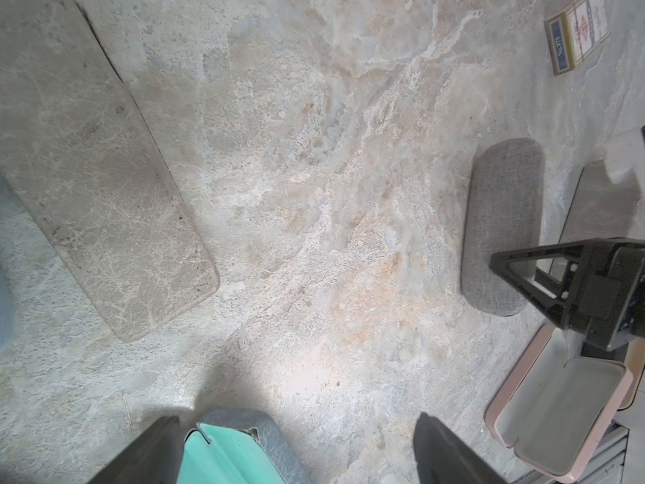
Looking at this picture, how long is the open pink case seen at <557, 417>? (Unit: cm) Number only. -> 15.9
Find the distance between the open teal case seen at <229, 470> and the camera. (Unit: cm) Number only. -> 21.9
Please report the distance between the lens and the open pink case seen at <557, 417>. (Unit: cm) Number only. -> 35.8
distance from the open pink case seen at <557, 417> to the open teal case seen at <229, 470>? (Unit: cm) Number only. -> 40.4
